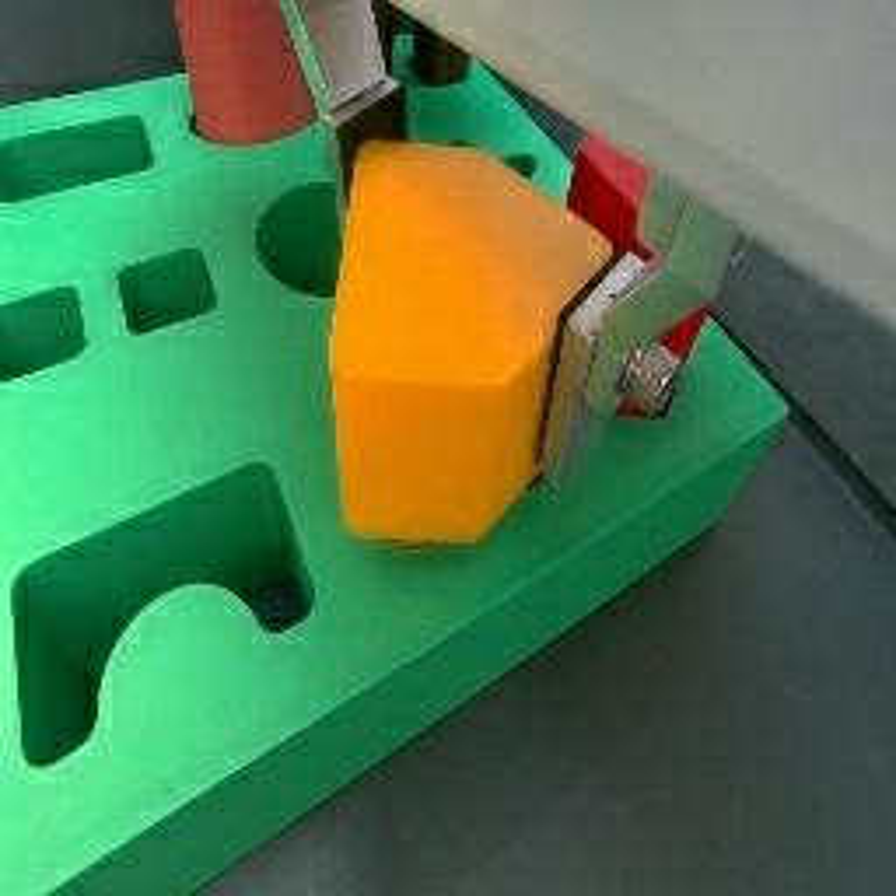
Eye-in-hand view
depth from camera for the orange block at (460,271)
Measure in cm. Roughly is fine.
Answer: 12
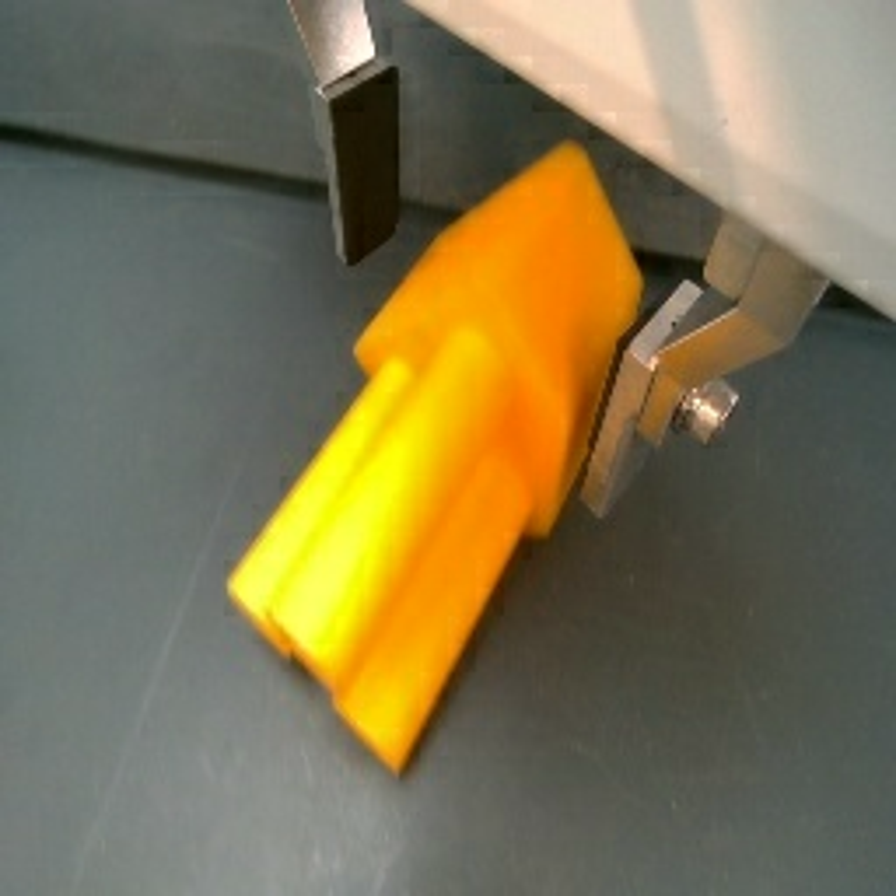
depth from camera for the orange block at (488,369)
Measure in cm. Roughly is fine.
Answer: 11
